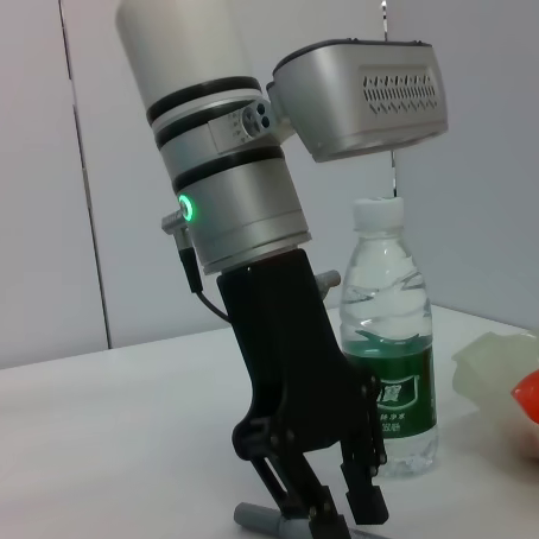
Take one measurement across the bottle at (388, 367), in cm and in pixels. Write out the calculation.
Physical size ≈ 18.0 cm
Edge pixels: (379, 198), (394, 475)
Size in the image = √((394 - 379)² + (475 - 198)²) = 277 px
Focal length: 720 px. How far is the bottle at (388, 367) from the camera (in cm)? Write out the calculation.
Distance from the camera = focal length × physical size / size in the image = 720 × 18.0 / 277 = 46.8 cm
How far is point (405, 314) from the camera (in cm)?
45.2
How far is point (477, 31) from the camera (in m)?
0.808
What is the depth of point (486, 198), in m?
0.845
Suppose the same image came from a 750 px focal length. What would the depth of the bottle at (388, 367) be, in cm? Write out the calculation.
Distance from the camera = focal length × physical size / size in the image = 750 × 18.0 / 277 = 48.7 cm
